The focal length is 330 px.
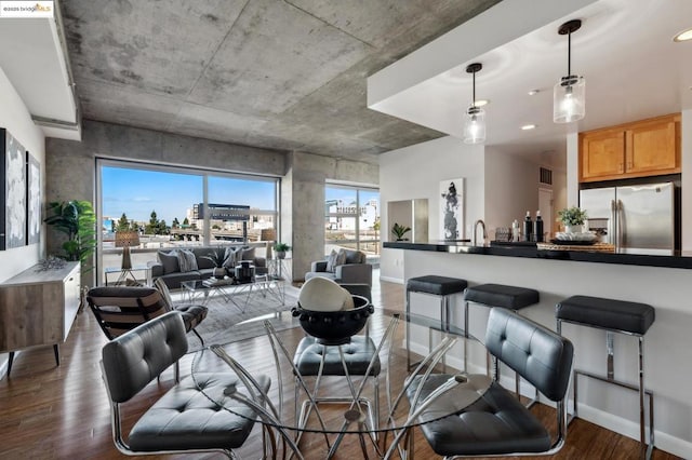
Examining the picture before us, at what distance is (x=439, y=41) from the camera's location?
112 inches

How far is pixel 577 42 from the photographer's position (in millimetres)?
2258

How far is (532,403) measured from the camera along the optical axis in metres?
2.28

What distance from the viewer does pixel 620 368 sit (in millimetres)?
1993

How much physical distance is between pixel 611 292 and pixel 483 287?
2.46ft

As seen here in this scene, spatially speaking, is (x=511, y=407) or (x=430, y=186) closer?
(x=511, y=407)

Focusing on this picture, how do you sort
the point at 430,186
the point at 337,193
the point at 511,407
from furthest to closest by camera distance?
the point at 337,193 → the point at 430,186 → the point at 511,407

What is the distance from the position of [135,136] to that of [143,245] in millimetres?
2048

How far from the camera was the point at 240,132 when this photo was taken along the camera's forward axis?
6145 millimetres

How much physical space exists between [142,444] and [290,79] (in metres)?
3.76

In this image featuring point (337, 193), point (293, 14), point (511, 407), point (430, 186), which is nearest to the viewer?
point (511, 407)

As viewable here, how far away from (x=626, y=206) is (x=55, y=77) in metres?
6.24

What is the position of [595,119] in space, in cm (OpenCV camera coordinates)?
(289, -128, 378)

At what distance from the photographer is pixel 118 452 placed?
1835mm

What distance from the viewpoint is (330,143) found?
6891 mm

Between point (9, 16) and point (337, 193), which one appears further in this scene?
point (337, 193)

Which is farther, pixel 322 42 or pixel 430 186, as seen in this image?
pixel 430 186

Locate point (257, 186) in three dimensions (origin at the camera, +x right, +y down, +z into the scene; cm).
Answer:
(-210, -104, 777)

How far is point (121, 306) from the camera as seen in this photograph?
8.45 feet

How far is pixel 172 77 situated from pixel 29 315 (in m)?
2.84

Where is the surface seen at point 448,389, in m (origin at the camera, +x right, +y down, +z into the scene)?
(0.44, 0.69, 1.41)

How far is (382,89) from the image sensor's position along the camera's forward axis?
3527 mm

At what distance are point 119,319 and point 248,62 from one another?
2783 mm
